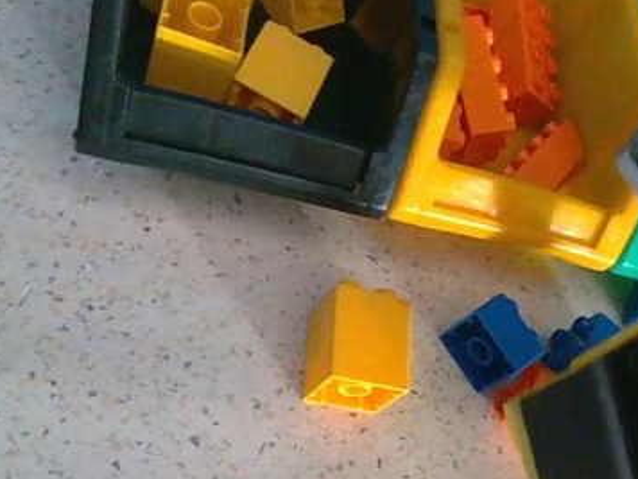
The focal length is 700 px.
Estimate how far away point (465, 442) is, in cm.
30.1
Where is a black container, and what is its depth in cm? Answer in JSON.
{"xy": [339, 160], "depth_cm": 27.5}
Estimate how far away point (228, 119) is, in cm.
25.6
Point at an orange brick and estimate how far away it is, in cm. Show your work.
Pixel: (545, 164)
Edges: (530, 141), (567, 178)
Size in the image = sqrt((567 - 530)^2 + (178 - 141)^2) = 52 px
Actual size ≈ 2.5 cm
Depth = focal length * actual size / size in the image = 700 * 2.5 / 52 = 33.7 cm
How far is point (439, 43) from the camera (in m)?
0.27
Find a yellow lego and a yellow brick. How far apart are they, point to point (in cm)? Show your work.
Yellow lego: pixel (359, 352), depth ≈ 25.8 cm
Yellow brick: pixel (199, 38), depth ≈ 26.5 cm
Offset in the image plane ≈ 13.4 cm
Depth offset = 26.5 - 25.8 = 0.7 cm
Straight-line distance = sqrt(offset in the image plane^2 + depth offset^2) = sqrt(13.4^2 + 0.7^2) = 13.4 cm
